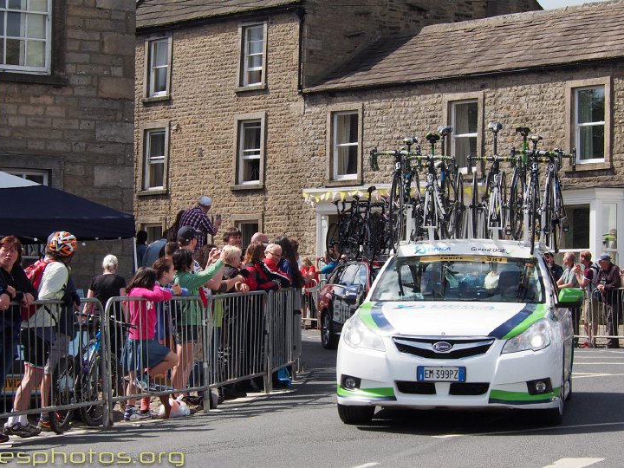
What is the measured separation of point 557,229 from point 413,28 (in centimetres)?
2096

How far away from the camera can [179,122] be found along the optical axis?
41.5m

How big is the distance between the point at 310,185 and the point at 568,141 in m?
8.58

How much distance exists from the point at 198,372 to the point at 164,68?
96.9ft

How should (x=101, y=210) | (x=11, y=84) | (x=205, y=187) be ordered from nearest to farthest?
(x=101, y=210)
(x=11, y=84)
(x=205, y=187)

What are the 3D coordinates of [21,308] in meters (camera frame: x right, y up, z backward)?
(-2.48, -0.64, -11.31)

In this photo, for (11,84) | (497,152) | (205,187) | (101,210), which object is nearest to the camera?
(101,210)

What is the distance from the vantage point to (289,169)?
127 feet

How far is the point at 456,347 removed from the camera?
436 inches

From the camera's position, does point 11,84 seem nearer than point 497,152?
Yes

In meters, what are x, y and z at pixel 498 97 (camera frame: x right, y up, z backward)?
(4.77, 3.49, -33.82)

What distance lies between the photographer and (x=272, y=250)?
17.0 metres

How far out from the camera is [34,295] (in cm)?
1210

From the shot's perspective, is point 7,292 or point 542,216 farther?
point 542,216

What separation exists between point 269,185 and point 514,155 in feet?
61.9

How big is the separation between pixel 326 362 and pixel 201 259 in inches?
105

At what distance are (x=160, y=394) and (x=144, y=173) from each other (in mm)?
30356

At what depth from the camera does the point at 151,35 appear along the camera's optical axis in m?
42.4

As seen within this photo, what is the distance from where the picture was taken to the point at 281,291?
52.4 feet

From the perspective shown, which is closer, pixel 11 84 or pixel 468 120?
pixel 11 84

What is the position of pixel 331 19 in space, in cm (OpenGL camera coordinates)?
(57, 629, -3887)

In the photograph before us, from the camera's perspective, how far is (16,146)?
2082cm

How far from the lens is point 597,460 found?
969 cm
